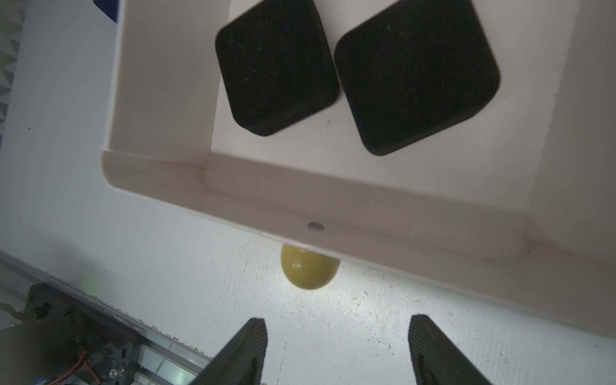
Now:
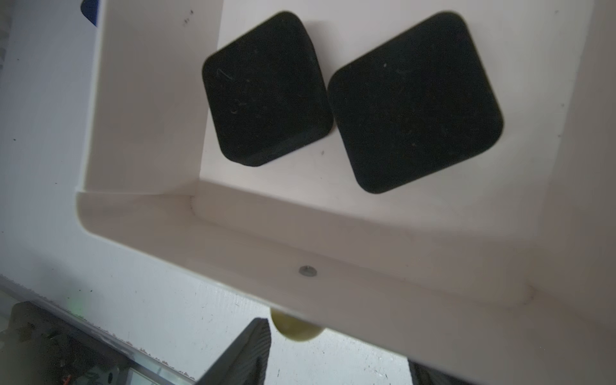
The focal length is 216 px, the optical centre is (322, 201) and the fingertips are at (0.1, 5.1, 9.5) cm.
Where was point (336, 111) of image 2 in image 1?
[342, 73]
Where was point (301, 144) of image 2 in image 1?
[309, 112]
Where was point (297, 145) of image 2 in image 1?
[305, 112]
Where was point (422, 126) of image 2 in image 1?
[423, 83]
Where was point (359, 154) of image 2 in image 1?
[364, 112]
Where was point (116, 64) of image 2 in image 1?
[137, 40]
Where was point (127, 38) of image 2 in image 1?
[146, 17]
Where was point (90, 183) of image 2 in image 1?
[115, 143]
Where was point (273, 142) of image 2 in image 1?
[282, 108]
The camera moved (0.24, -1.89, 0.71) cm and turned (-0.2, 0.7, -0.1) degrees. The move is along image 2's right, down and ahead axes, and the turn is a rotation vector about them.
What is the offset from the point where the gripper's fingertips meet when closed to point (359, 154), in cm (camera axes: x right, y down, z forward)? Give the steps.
Same point in image 1: (364, 112)
Lens distortion: small, but non-square pixels can throw off triangulation
Estimated depth ≈ 10.2 cm
Right of the camera = (x - centre x) × depth / focal length = (359 - 322) × 10.2 / 216 = 1.7 cm
Down from the camera = (y - centre y) × depth / focal length = (154 - 201) × 10.2 / 216 = -2.2 cm
Offset = (right, down, depth) - fingertips = (1.7, -2.2, 10.2) - (0.1, 5.1, 9.5) = (1.6, -7.3, 0.7) cm
Is that point where the fingertips would close? no
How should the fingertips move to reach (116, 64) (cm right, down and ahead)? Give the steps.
Same point in image 1: (137, 40)
Lens distortion: small, but non-square pixels can throw off triangulation
Estimated depth ≈ 10.1 cm
Right of the camera ≈ -9.7 cm
Down from the camera ≈ -6.0 cm
Offset = (right, down, depth) - fingertips = (-9.7, -6.0, 10.1) - (0.1, 5.1, 9.5) = (-9.8, -11.1, 0.6) cm
Is that point where the fingertips would close? no
